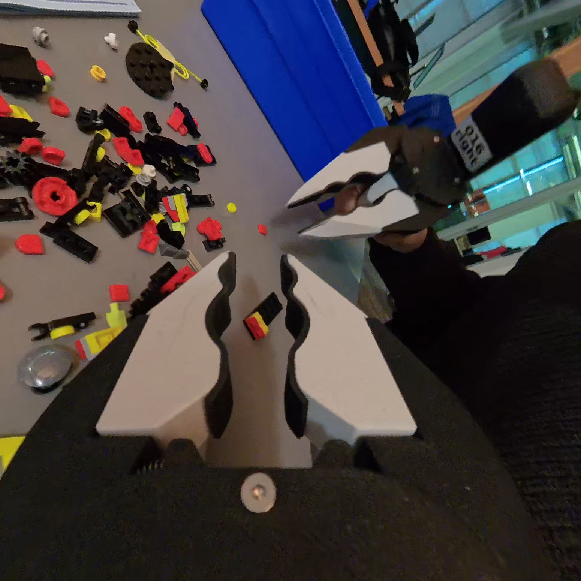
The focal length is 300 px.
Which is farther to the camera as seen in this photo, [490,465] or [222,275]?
[222,275]

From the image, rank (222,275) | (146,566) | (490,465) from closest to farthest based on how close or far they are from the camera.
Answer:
(146,566)
(490,465)
(222,275)

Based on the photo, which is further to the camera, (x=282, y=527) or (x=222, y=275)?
(x=222, y=275)

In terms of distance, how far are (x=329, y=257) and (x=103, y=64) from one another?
0.932ft

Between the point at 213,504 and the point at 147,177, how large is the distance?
0.572 feet

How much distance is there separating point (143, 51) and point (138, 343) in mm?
220

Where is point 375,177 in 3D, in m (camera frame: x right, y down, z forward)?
(0.068, -0.093, 0.253)

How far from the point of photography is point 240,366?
0.191 meters

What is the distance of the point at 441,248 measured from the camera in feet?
1.321

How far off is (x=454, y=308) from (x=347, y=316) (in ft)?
1.239

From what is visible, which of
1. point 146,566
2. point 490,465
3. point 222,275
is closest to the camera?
point 146,566

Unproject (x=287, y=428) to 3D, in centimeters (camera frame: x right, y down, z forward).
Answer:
(-0.3, 9.4, 20.9)

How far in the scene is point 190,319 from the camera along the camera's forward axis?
0.299 feet

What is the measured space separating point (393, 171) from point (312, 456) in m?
0.240

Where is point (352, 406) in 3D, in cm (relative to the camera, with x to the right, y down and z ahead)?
(1.3, 2.6, 7.0)

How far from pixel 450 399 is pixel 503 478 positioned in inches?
0.66

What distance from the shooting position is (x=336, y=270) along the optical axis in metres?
0.388

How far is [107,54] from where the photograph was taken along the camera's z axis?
0.181m

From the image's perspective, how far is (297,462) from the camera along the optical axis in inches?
8.13

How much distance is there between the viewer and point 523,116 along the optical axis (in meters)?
0.210

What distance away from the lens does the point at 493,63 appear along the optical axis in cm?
462.6

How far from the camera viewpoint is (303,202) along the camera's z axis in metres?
0.232
